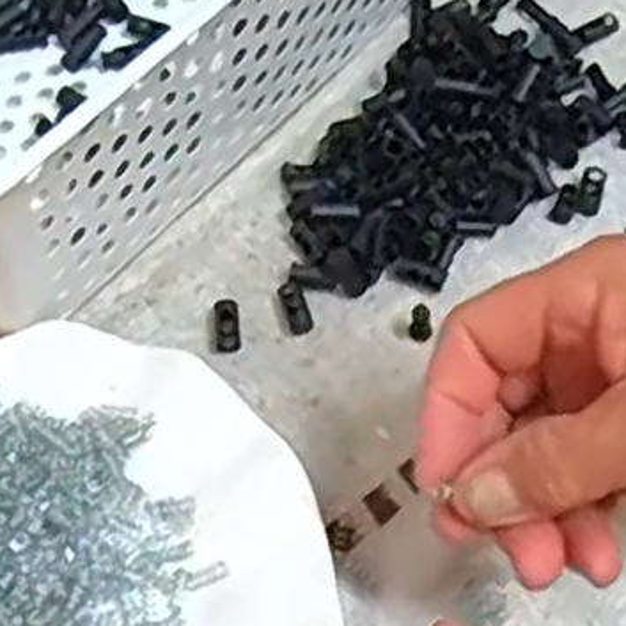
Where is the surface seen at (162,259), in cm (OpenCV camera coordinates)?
(-5.6, -2.0, 41.6)

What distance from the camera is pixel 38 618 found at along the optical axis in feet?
1.144

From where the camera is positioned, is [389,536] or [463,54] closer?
[389,536]

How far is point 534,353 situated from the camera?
31.1cm

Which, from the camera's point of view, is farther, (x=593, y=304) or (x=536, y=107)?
(x=536, y=107)

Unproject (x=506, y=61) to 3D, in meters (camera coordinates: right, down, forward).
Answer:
(0.077, -0.101, 0.450)

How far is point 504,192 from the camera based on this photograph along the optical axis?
43.4 centimetres

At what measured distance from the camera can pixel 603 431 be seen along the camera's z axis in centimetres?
28.5

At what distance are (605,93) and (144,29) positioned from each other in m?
0.193

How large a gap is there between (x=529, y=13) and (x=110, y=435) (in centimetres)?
25.5

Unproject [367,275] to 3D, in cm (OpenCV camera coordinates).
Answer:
(2.0, -1.4, 41.6)

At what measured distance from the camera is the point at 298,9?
1.281ft

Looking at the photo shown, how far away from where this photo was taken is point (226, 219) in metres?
0.427

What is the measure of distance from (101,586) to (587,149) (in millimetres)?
247

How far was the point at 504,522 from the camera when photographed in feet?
1.002

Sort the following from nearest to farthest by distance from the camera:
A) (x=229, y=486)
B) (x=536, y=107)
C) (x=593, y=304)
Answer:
(x=593, y=304) < (x=229, y=486) < (x=536, y=107)

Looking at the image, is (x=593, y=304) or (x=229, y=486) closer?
(x=593, y=304)

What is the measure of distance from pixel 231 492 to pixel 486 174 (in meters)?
0.157

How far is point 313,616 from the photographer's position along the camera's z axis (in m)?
0.346

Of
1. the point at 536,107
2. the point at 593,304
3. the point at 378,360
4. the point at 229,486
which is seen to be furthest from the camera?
the point at 536,107

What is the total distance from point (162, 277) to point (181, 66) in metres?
0.092

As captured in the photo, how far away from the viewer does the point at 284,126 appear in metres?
0.440

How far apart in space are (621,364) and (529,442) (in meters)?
0.031
